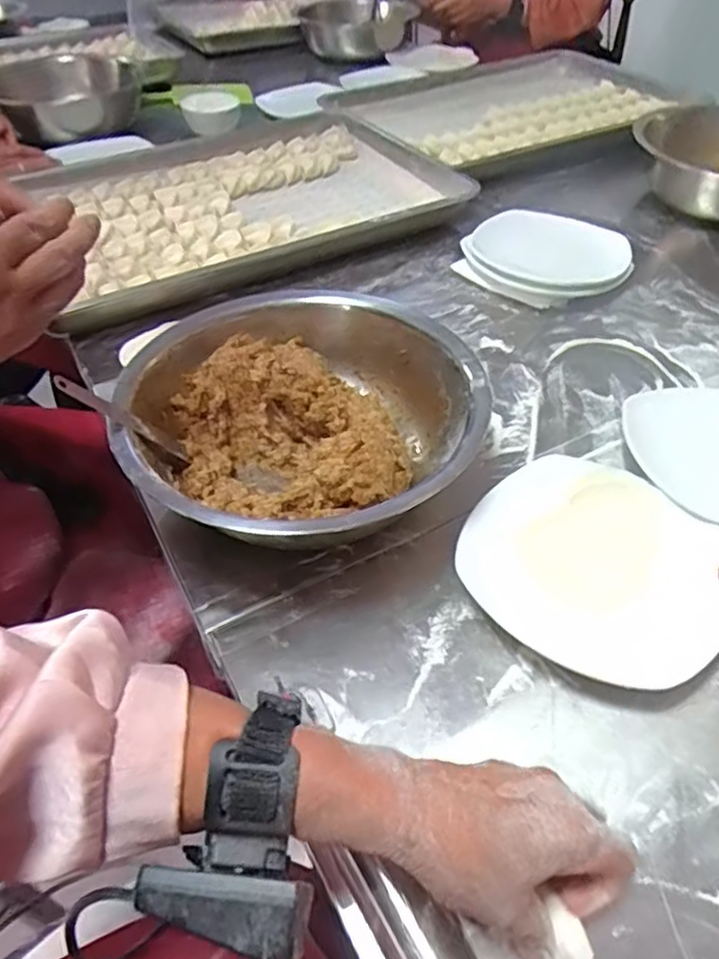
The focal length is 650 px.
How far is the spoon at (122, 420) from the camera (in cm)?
49.0
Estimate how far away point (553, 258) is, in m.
0.76
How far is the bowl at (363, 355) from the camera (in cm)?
53.9
